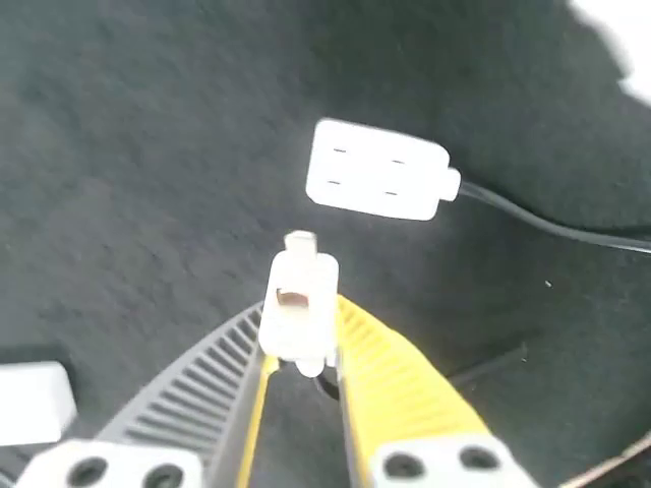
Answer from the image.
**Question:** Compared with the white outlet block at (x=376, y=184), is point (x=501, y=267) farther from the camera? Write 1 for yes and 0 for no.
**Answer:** 1

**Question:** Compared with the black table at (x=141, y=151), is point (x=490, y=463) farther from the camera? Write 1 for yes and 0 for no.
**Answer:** 0

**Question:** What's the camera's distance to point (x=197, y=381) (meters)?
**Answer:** about 0.091 m

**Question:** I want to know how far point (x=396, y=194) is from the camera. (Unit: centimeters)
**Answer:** about 17.3 cm

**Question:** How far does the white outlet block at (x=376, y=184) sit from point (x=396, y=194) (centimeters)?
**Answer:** about 0.8 cm

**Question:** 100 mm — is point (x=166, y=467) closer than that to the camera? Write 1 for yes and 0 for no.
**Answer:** 1

